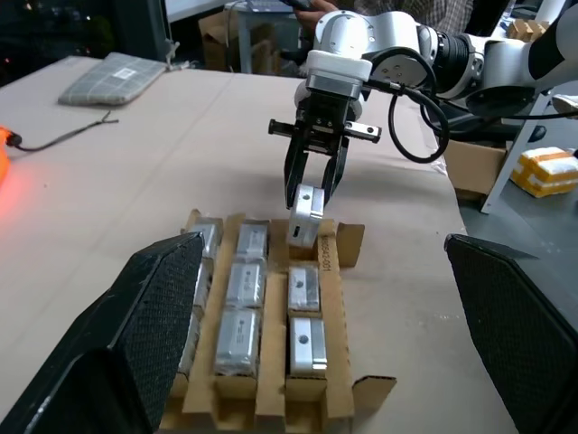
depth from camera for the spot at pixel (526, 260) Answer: About 73 mm.
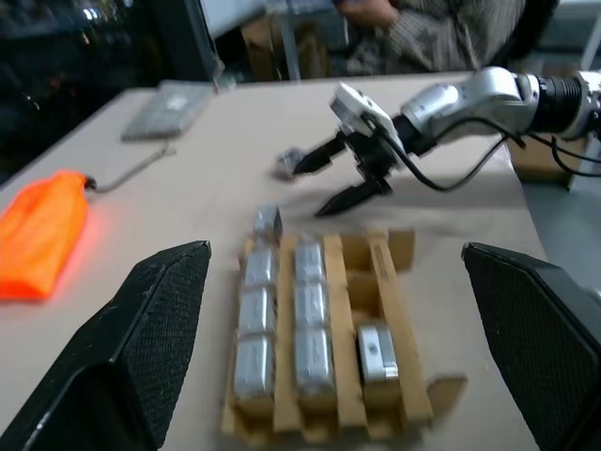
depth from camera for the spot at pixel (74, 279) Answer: About 411 mm.
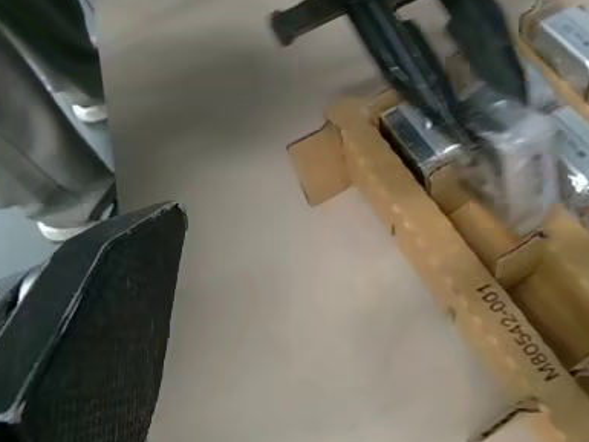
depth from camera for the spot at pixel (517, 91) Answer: About 238 mm.
